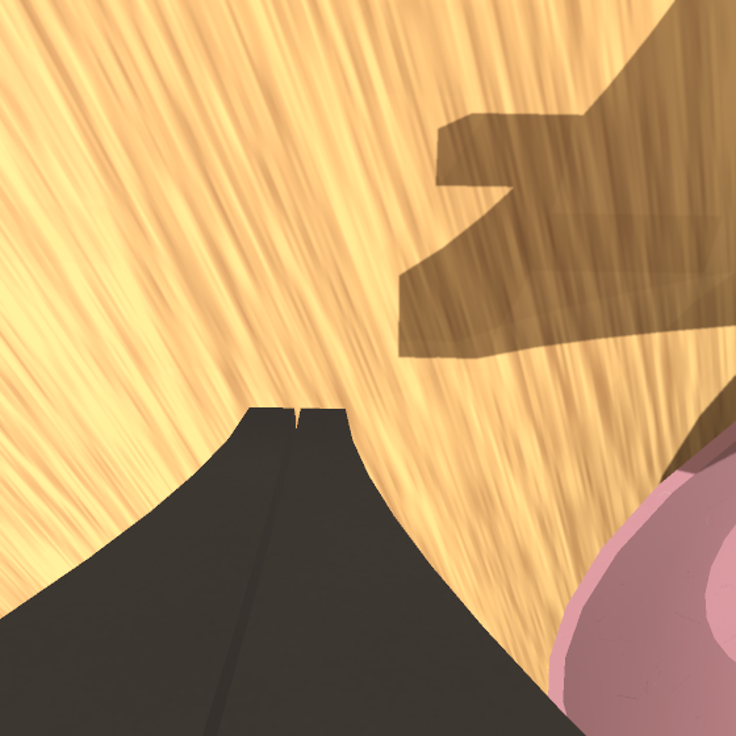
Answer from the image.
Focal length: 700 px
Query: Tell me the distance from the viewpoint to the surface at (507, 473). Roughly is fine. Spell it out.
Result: six inches
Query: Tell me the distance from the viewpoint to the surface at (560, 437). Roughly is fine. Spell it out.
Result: five inches
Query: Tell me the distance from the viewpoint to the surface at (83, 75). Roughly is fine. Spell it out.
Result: four inches
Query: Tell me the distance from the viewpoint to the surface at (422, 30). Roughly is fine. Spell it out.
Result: four inches
